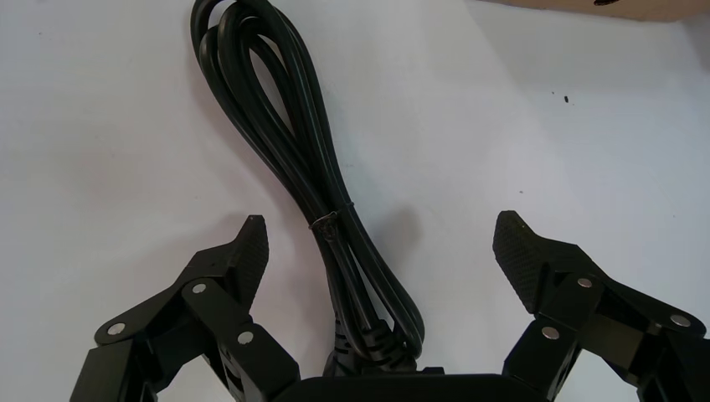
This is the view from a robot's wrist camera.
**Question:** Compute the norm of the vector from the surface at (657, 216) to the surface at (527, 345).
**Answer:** 0.270 m

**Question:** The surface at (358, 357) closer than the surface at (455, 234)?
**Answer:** yep

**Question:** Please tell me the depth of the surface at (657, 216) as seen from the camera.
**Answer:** 0.270 m

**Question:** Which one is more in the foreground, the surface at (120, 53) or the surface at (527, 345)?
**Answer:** the surface at (527, 345)

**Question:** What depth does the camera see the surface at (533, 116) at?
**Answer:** 0.217 m

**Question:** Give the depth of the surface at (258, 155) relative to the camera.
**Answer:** 0.153 m

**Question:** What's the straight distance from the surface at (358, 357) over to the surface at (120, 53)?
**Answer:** 0.148 m

